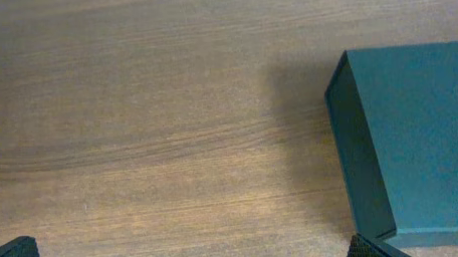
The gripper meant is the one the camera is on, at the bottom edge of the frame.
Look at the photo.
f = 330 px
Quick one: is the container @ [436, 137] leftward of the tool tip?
no
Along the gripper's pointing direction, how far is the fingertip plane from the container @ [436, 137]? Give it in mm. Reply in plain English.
Ignoring sideways offset, the container @ [436, 137] is ahead of the fingertips along the approach axis by 177 millimetres.
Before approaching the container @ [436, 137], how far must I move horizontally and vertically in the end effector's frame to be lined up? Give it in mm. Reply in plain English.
In the gripper frame, pointing the fingers straight at the container @ [436, 137] calls for a shift of 205 millimetres right and 49 millimetres down.
